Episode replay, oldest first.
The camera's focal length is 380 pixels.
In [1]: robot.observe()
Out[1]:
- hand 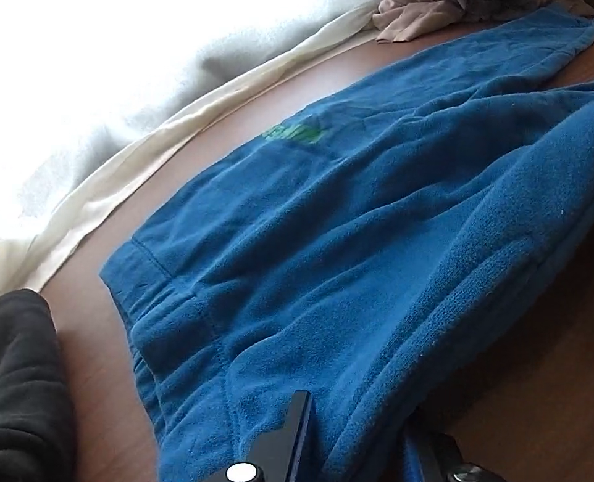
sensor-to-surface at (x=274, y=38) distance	55.1cm
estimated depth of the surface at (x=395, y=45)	47.0cm
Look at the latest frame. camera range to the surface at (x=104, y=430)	18.1cm
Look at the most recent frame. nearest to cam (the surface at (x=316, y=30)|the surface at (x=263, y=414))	the surface at (x=263, y=414)
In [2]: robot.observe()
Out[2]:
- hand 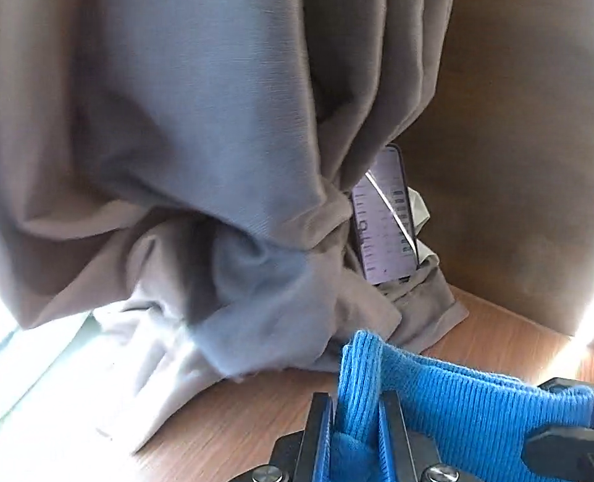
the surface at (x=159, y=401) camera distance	25.6cm
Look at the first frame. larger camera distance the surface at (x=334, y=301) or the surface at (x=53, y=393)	the surface at (x=53, y=393)
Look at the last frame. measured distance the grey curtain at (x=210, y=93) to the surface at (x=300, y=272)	11.6cm
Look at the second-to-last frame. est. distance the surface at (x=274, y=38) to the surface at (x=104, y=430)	57.3cm
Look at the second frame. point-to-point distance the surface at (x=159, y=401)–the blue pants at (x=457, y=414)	22.9cm
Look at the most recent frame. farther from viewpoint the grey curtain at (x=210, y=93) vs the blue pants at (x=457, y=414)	the grey curtain
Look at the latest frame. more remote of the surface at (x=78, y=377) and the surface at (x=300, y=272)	the surface at (x=78, y=377)
